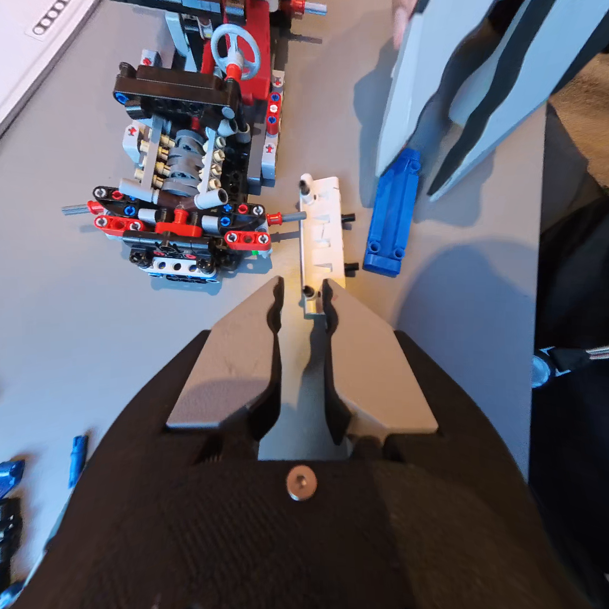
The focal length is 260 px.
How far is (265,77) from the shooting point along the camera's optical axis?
15.5 cm

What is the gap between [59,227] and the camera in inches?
6.00

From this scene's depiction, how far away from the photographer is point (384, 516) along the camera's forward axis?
0.045 meters

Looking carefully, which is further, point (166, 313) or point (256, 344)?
point (166, 313)

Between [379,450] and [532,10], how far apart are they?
0.630 feet

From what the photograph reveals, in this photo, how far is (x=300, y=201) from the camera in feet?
0.540

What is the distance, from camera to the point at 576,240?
20.1 cm

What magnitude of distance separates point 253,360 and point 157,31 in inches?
9.84

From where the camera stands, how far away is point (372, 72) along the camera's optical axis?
192mm

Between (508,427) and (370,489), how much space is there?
160 millimetres

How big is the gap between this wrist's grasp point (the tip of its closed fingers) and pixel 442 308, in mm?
93

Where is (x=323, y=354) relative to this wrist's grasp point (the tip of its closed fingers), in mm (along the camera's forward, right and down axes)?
(2, 12, 45)

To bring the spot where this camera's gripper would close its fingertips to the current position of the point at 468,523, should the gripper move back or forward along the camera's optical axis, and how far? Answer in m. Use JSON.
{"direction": "back", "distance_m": 0.108}

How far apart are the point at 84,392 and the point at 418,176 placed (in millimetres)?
241

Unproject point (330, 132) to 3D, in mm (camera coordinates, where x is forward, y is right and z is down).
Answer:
(181, 18, -121)

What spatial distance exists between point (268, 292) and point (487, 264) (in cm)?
15.4

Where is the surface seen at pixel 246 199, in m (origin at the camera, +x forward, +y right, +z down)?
(0.161, -0.036, -0.066)

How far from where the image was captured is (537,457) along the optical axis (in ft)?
0.642

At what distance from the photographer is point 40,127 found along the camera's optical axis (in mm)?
162

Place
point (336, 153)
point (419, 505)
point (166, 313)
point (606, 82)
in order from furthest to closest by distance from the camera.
1. point (606, 82)
2. point (336, 153)
3. point (166, 313)
4. point (419, 505)

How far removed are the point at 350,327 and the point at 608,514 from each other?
0.779 feet

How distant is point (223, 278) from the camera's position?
0.515 feet

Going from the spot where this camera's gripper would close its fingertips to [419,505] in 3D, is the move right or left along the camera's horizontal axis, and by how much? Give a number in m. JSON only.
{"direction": "right", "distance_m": 0.021}

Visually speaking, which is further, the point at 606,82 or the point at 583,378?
the point at 606,82

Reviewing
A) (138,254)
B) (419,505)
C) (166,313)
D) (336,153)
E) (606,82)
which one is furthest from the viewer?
(606,82)

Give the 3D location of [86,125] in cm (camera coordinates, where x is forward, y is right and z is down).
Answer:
(16.5, -14.0, -11.5)
